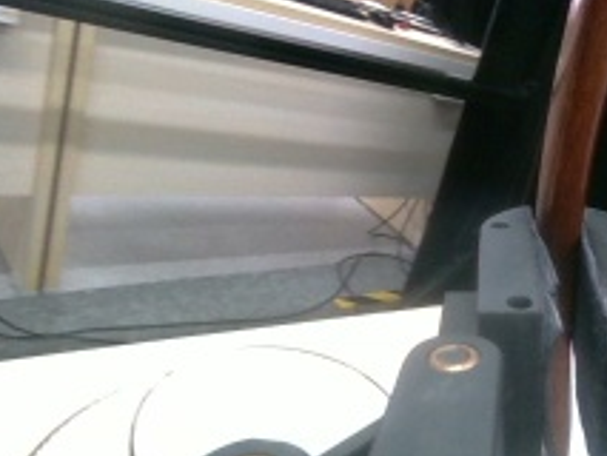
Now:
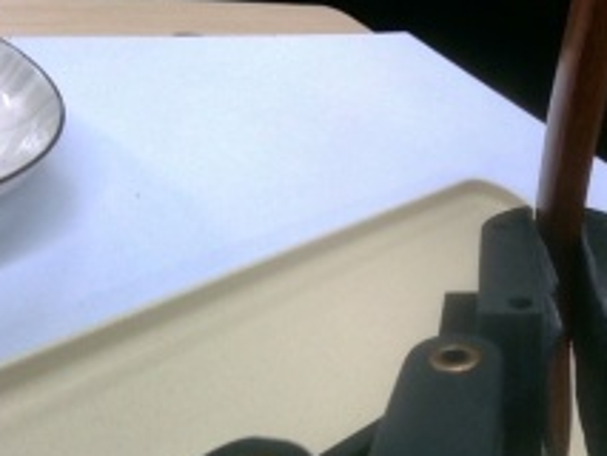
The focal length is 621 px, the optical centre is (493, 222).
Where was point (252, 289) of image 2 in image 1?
out of view
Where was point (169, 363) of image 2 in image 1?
out of view
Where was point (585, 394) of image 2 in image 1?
on the gripper
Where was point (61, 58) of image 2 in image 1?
hidden
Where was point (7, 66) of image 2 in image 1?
hidden
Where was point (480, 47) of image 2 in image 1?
out of view
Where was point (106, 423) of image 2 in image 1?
out of view
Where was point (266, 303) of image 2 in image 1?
out of view
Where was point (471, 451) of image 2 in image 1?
on the gripper
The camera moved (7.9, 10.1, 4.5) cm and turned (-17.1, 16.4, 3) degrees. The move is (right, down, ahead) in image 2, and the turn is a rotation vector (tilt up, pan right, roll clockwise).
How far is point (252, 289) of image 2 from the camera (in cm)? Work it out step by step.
In image 1: out of view, so can't triangulate
Depth ≈ 27.6 cm
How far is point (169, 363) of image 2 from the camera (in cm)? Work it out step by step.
In image 1: out of view, so can't triangulate
Depth ≈ 22.8 cm
